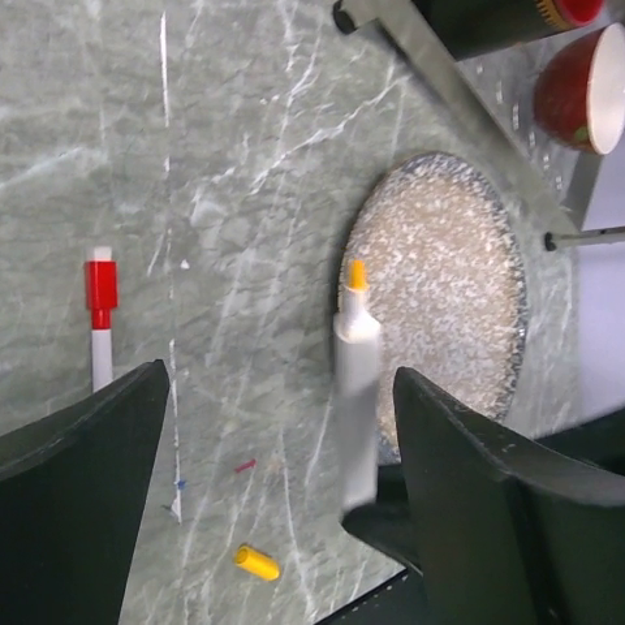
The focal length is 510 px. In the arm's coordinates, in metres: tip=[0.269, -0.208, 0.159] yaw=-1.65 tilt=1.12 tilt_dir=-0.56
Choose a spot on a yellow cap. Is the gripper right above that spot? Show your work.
Yellow cap: at (251, 560)
Going straight down, the gripper lands at: (96, 358)
Error right in the image ≈ 0.099 m
Error up in the image ≈ -0.128 m
Image right, in the arm's axes = (cos(yaw), sin(yaw)) = (cos(-1.65), sin(-1.65)) = (-0.079, -0.997)
Image up, in the arm's axes = (-sin(yaw), cos(yaw)) = (0.997, -0.079)
Move = error right × image right + error up × image up = 0.099 × (-0.079, -0.997) + (-0.128) × (0.997, -0.079) = (-0.135, -0.089) m
New position = tip + move = (0.269, -0.208) + (-0.135, -0.089) = (0.134, -0.297) m
Length of the move = √((-0.135)² + (-0.089)²) = 0.162 m
Lined up (within 0.02 m)? 0.162 ≥ 0.02, so no
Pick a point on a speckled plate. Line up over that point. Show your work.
Speckled plate: at (434, 237)
Going straight down, the gripper lands at: (96, 358)
Error right in the image ≈ 0.281 m
Error up in the image ≈ 0.098 m
Image right, in the arm's axes = (cos(yaw), sin(yaw)) = (cos(-1.65), sin(-1.65)) = (-0.079, -0.997)
Image up, in the arm's axes = (-sin(yaw), cos(yaw)) = (0.997, -0.079)
Move = error right × image right + error up × image up = 0.281 × (-0.079, -0.997) + 0.098 × (0.997, -0.079) = (0.076, -0.288) m
New position = tip + move = (0.269, -0.208) + (0.076, -0.288) = (0.345, -0.496) m
Length of the move = √(0.076² + (-0.288)²) = 0.298 m
Lined up before the move (within 0.02 m)? 0.298 ≥ 0.02, so no
